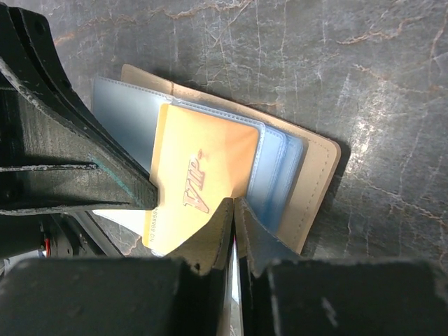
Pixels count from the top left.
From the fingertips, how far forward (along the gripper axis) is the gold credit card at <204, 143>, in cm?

2.4 cm

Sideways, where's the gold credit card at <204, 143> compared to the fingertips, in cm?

1.5 cm to the left

